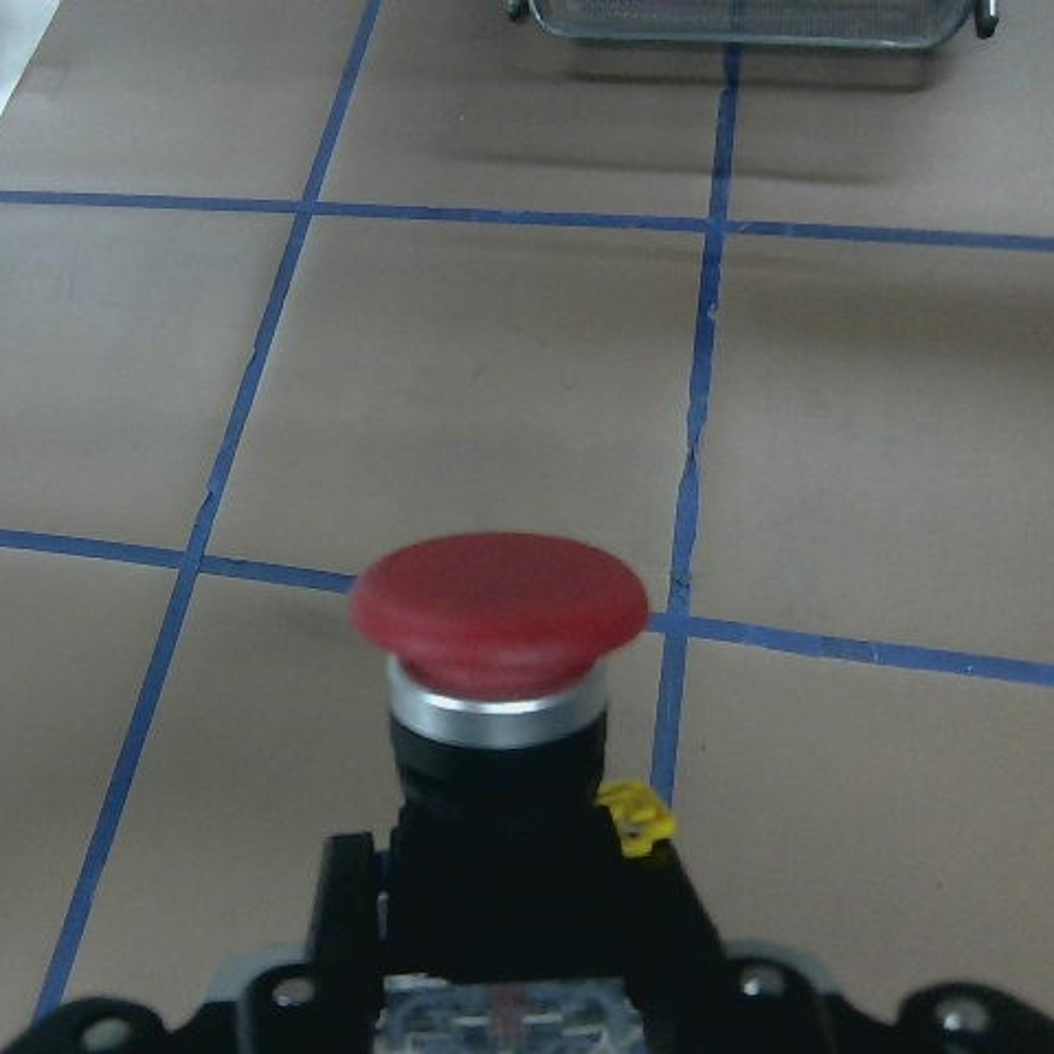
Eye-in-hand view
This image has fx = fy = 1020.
Ignore everything else; how wide is the red cap @ (490, 615), in mm? Tell me briefly.
About 37 mm across.
Please report the distance between the lens and the red cap @ (490, 615). [mm] Tell me briefly.
125 mm or so.
